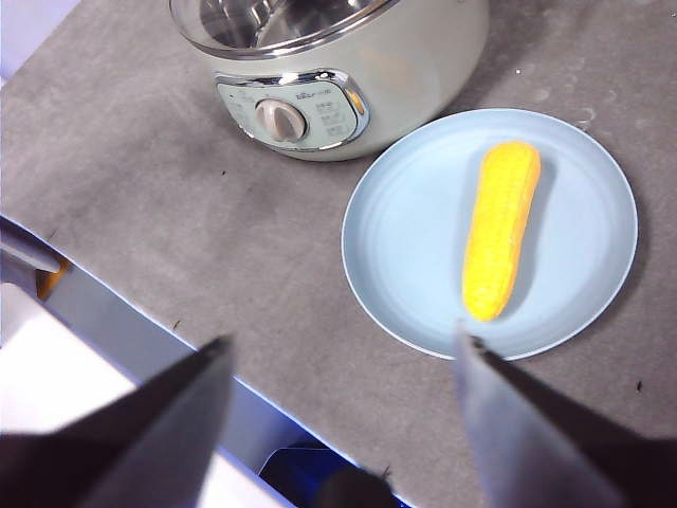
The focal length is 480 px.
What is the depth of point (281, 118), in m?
0.363
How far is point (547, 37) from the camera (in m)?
0.424
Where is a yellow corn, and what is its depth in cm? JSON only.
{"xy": [499, 227], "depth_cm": 31.4}
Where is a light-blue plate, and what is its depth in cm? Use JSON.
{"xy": [402, 243], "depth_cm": 37.3}
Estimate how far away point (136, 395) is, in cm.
9.2
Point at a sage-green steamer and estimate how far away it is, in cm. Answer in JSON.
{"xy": [413, 64], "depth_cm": 34.5}
